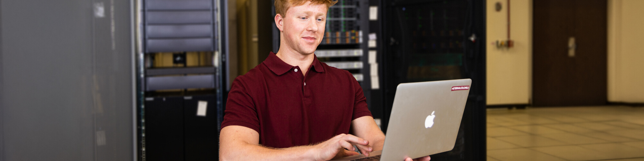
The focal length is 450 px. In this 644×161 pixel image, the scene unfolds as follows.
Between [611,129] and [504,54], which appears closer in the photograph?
[611,129]

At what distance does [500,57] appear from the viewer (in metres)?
6.51

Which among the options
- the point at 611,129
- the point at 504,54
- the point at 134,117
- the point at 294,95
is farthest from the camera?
the point at 504,54

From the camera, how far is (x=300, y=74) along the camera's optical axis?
1285 mm

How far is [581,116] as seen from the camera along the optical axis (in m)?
5.78

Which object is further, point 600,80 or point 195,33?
point 600,80

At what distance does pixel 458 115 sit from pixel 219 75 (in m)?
2.18

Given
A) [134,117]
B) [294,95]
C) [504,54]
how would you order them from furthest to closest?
[504,54]
[134,117]
[294,95]

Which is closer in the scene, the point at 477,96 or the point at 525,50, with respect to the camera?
the point at 477,96

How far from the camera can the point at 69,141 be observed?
5.17ft

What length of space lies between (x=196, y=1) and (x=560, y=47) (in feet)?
19.3

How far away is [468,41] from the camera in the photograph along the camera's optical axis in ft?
9.30

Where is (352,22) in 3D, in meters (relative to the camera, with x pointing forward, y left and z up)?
(3.02, -0.21, 0.39)

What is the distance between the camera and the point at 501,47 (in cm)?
647

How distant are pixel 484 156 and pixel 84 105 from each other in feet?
7.46

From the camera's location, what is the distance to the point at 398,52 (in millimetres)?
3121

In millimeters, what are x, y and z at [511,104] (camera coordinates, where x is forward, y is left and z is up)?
(6688, -2833, -359)

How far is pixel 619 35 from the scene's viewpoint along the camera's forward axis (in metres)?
6.81

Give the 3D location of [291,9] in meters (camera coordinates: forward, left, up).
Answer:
(1.23, 0.08, 0.20)

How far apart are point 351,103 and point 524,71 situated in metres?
6.02

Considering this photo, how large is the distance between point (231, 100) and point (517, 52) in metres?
6.19

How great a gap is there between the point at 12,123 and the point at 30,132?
9cm

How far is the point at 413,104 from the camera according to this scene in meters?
0.95
